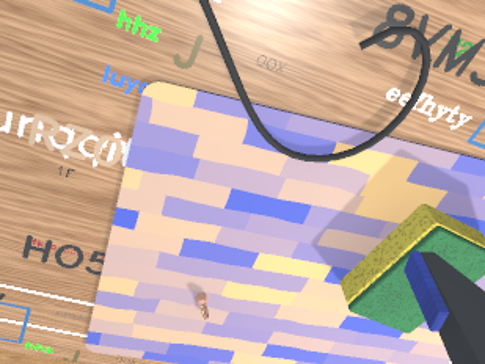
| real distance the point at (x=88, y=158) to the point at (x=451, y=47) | 26.1 centimeters |
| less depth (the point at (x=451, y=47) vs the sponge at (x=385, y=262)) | the point at (x=451, y=47) |
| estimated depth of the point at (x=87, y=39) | 26.7 centimeters |
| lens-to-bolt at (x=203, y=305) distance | 41.9 centimeters |
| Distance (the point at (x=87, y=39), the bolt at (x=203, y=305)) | 25.8 centimeters |
